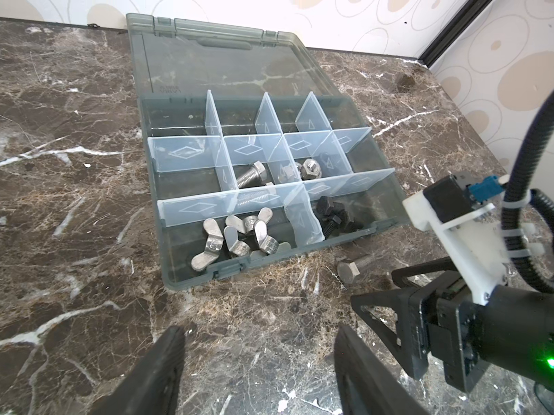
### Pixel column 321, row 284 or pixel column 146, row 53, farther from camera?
Pixel column 146, row 53

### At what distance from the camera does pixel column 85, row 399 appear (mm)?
Roughly 168 mm

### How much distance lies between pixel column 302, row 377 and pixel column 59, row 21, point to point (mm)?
Roughly 548 mm

